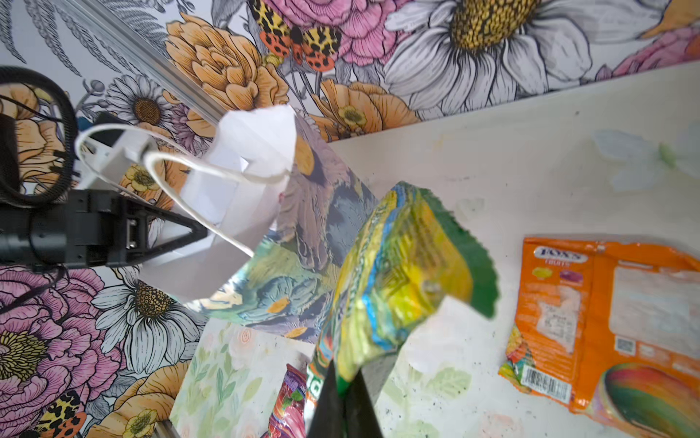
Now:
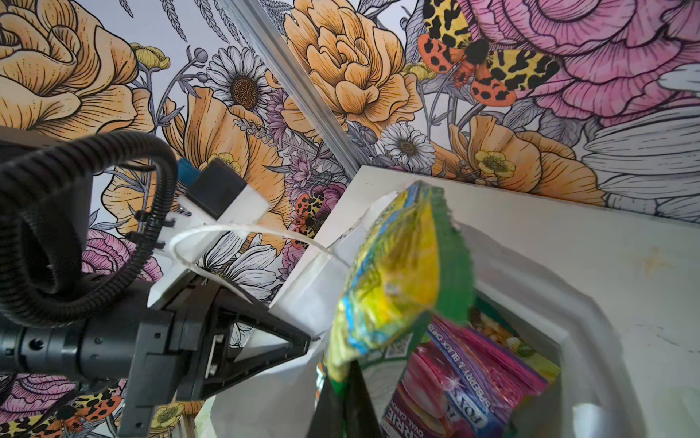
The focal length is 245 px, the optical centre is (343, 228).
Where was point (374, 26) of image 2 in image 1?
[229, 34]
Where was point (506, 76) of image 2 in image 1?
[320, 47]
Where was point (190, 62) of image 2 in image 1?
[89, 93]
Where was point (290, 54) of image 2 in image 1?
[181, 74]
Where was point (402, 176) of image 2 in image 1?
hidden
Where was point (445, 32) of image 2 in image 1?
[272, 27]
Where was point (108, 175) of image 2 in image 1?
hidden
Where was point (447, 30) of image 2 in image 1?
[273, 25]
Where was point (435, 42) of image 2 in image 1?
[271, 36]
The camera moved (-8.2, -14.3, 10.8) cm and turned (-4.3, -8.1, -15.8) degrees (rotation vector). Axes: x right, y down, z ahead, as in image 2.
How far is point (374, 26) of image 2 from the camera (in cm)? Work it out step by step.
Match in image 1: (229, 34)
Lens distortion: small, but non-square pixels can throw off triangulation
Estimated depth ≈ 31.8 cm
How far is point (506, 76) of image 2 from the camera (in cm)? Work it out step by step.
Match in image 1: (320, 47)
Lens distortion: small, but non-square pixels can throw off triangulation
Estimated depth ≈ 27.0 cm
